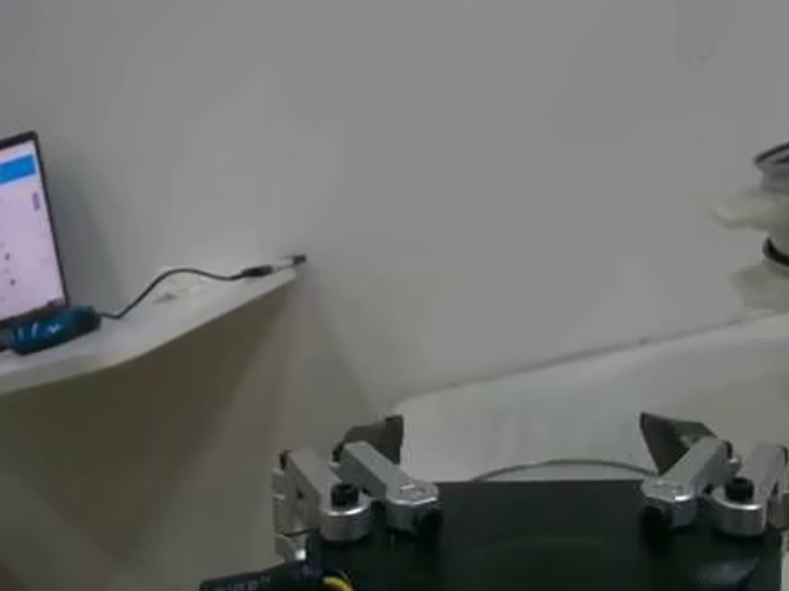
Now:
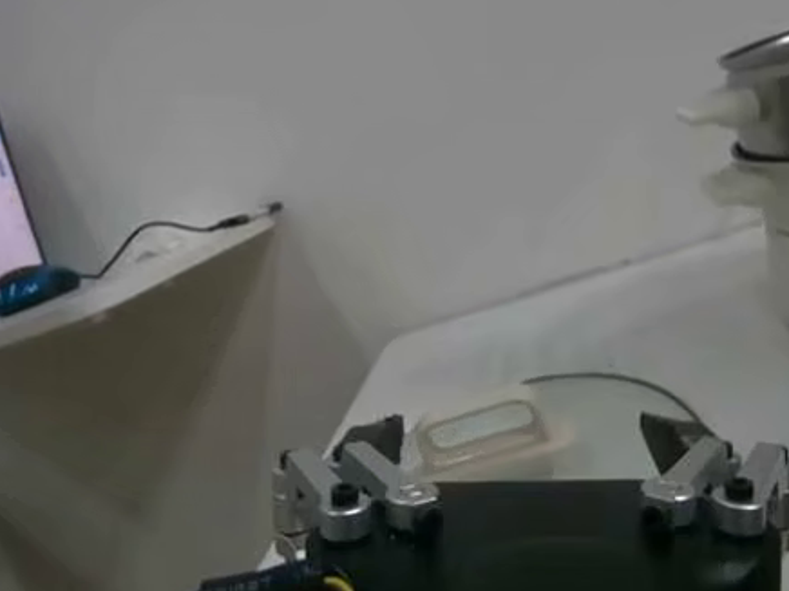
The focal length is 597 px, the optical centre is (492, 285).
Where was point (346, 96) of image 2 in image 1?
[379, 158]
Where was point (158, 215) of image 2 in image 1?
[183, 262]
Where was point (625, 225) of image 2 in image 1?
[646, 303]
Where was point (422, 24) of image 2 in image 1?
[460, 95]
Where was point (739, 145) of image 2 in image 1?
[771, 244]
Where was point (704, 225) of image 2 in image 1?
[726, 309]
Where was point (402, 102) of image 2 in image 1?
[434, 167]
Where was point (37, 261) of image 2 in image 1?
[59, 295]
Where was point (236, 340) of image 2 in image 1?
[245, 388]
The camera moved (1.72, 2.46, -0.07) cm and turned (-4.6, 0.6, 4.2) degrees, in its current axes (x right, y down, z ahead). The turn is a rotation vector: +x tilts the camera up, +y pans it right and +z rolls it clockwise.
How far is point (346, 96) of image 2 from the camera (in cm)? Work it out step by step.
In image 1: (379, 158)
Lens distortion: small
Without the rotation = (379, 158) rotated by (4.6, -0.6, -4.2) degrees = (359, 116)
Shift in y = 116 - 96 = 20 px
Pixels from centre = 116 - 285 = -169 px
Depth = (focal length × move down - pixels from centre × move ahead) / shift = (597 × 2.46 - (-169) × (-0.07)) / 20 = (1468.62 - 11.83) / 20 = 1456.79 / 20 = 72.8 cm
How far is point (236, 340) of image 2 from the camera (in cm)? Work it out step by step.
In image 1: (245, 388)
Lens distortion: small
Without the rotation = (245, 388) rotated by (4.6, -0.6, -4.2) degrees = (247, 357)
Shift in y = 357 - 340 = 17 px
Pixels from centre = 357 - 285 = 72 px
Depth = (focal length × move down - pixels from centre × move ahead) / shift = (597 × 2.46 - 72 × (-0.07)) / 17 = (1468.62 - (-5.04)) / 17 = 1473.66 / 17 = 86.7 cm
